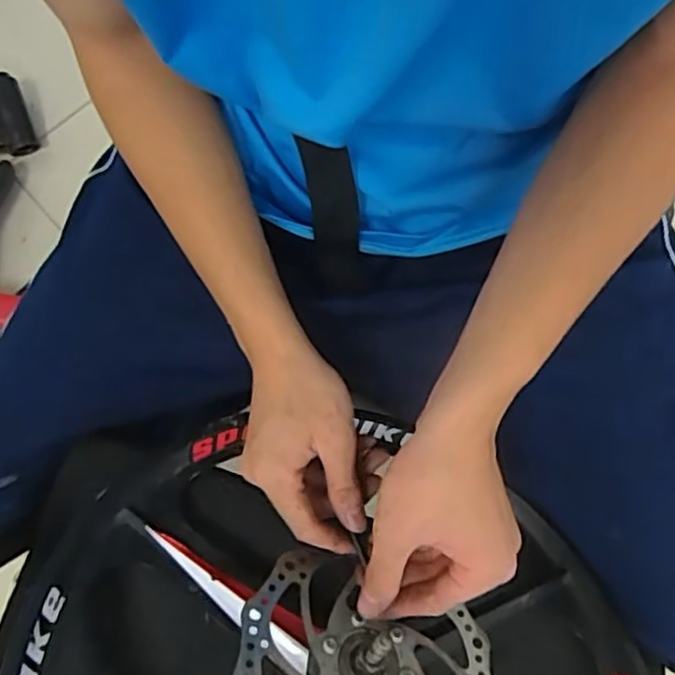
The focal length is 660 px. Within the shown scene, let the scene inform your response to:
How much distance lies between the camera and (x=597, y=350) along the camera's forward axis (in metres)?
0.488

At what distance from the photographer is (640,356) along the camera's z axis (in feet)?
1.577

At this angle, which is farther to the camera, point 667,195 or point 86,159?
point 86,159

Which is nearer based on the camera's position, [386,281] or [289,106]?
[289,106]

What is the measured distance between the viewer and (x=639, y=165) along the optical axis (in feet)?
1.106

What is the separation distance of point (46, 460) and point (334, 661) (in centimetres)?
27.8

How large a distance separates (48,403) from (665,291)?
0.483m

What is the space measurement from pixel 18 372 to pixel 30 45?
32.68 inches

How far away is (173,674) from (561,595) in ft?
0.962

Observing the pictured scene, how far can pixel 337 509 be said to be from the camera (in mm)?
417

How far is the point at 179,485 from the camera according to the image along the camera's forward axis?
1.628 ft

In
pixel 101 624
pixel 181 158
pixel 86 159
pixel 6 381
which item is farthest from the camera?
pixel 86 159

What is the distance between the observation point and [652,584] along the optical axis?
0.485 metres

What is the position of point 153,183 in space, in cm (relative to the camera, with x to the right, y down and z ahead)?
(-12.1, -10.2, 42.2)

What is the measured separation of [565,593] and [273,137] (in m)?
0.398

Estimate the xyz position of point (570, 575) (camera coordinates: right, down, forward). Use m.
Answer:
(0.173, 0.177, 0.510)

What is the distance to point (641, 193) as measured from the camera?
0.341m

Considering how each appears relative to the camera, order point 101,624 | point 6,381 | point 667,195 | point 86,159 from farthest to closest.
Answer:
point 86,159 → point 6,381 → point 101,624 → point 667,195

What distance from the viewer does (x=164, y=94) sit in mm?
401

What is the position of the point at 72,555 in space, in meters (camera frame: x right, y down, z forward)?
(-0.179, 0.145, 0.442)

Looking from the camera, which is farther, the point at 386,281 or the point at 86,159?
the point at 86,159

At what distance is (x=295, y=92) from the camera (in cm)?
36.0

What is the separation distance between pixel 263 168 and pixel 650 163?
24.6cm
